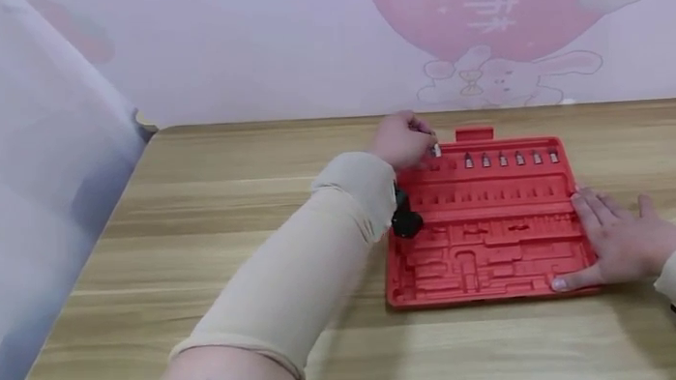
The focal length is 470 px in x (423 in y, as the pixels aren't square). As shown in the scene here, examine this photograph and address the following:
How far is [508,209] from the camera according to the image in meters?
0.523

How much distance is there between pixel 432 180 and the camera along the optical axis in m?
0.580

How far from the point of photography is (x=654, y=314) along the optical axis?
41.0cm

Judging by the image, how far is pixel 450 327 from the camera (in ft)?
1.513

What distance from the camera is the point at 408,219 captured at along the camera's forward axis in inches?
18.98

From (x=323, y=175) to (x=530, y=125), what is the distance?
33.5cm

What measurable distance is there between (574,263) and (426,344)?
0.186 m

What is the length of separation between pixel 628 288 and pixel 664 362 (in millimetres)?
87

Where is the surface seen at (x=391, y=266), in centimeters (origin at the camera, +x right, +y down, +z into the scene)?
(5.7, 9.2, 51.0)

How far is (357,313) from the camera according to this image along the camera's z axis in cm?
49.9

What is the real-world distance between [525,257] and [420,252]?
0.117 m

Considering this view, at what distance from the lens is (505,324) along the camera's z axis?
17.61 inches

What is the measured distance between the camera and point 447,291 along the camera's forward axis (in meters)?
0.474

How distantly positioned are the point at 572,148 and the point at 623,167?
2.78 inches

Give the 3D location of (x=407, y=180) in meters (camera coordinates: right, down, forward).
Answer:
(0.086, -0.014, 0.592)

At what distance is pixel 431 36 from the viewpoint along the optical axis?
55.2cm

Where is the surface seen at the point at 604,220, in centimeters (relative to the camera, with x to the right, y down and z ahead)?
(28.1, 3.6, 45.4)
